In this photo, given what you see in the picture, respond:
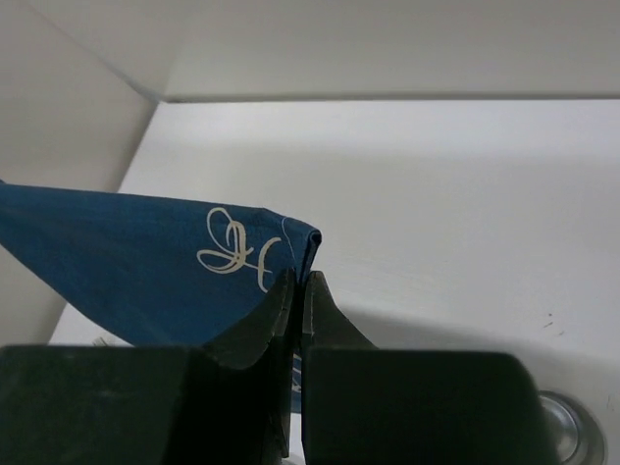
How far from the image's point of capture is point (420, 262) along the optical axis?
495mm

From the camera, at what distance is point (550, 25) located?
39.9 cm

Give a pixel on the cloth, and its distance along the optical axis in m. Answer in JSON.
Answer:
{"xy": [125, 252], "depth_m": 0.206}

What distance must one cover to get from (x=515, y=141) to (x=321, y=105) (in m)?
0.315

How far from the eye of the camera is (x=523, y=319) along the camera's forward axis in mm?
423

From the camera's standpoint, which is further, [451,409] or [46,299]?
[46,299]

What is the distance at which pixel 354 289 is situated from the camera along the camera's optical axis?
518 mm

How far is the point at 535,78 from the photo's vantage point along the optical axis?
47.9 cm

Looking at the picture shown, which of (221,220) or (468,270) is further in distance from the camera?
(468,270)

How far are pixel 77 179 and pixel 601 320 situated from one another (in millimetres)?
882

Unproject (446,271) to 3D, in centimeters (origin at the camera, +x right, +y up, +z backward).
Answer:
(17.1, -4.8, -47.7)

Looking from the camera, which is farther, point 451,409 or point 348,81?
point 348,81

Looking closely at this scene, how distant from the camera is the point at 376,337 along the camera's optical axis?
1.588 ft

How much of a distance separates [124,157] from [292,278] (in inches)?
33.08

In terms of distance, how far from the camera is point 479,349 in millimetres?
431

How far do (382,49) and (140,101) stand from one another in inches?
23.14

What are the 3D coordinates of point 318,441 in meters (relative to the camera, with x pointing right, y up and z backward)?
(0.001, -0.016, -0.029)

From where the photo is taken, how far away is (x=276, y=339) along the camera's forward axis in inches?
3.24
